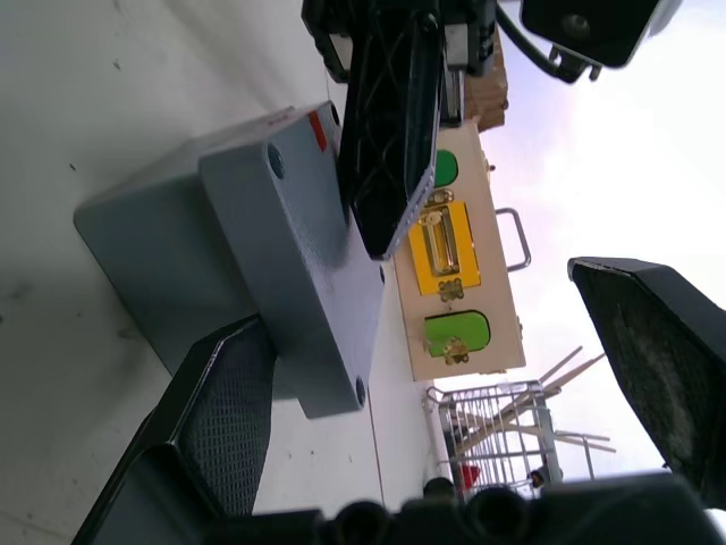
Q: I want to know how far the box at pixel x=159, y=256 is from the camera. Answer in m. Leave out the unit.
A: 0.106
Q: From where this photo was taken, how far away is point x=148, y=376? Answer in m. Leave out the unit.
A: 0.116
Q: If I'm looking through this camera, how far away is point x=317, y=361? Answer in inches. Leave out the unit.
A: 3.9
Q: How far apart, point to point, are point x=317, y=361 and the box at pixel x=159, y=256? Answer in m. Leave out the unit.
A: 0.046
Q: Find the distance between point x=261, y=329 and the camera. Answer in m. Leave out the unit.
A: 0.094
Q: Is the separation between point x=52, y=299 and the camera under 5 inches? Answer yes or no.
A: Yes.
